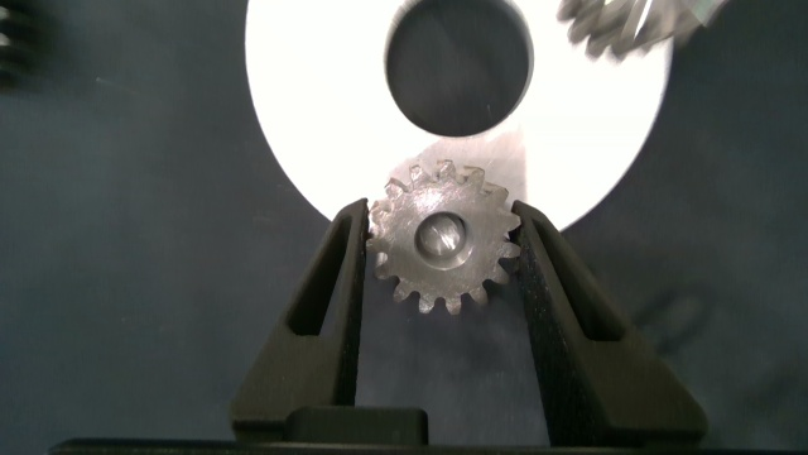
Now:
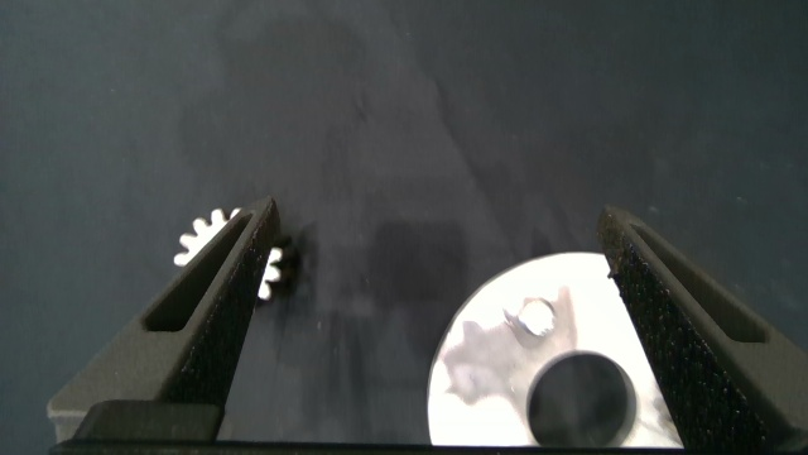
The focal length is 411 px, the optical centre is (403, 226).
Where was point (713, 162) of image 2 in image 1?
out of view
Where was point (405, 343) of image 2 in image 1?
[221, 68]
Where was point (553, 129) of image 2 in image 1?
out of view
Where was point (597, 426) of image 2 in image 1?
[493, 89]
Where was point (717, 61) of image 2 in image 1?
out of view
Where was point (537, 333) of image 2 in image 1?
out of view
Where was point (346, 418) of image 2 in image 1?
[192, 183]
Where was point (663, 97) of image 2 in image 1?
out of view
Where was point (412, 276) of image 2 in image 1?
out of view
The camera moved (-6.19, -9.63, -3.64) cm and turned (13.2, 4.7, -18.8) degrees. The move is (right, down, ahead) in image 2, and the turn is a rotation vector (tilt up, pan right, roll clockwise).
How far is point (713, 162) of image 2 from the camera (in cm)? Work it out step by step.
In image 1: out of view, so can't triangulate
Depth by eye ≈ 20.0 cm
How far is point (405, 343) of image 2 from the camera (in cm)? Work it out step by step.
In image 1: (221, 68)
Lens distortion: small
Without the rotation = (221, 68) rotated by (-13.2, -4.7, 18.8) degrees = (239, 112)
Disparity in y = 112 - 343 = -231 px
Pixels from centre = 112 - 226 = -114 px
Depth = (focal length * move down - pixels from centre * move ahead) / disparity = (411 * (-9.63) - (-114) * (-3.64)) / (-231) = (-3957.93 - 414.96) / (-231) = -4372.89 / (-231) = 18.9 cm
